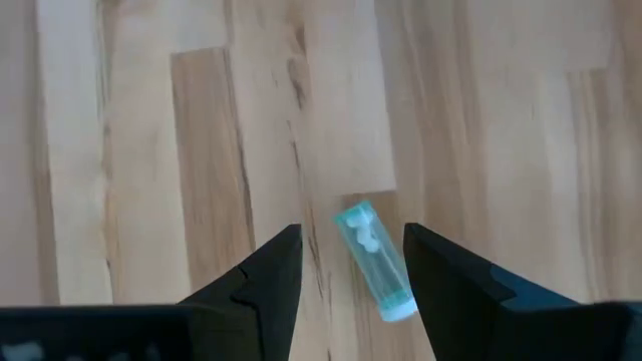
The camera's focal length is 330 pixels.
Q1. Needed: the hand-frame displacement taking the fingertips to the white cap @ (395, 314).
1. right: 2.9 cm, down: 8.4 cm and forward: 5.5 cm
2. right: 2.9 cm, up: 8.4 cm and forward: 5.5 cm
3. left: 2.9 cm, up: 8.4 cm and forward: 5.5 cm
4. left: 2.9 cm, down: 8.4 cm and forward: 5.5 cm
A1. 1.

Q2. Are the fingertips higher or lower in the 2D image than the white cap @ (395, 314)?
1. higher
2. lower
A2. 1.

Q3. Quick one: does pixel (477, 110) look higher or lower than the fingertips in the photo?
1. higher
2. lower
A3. 1.

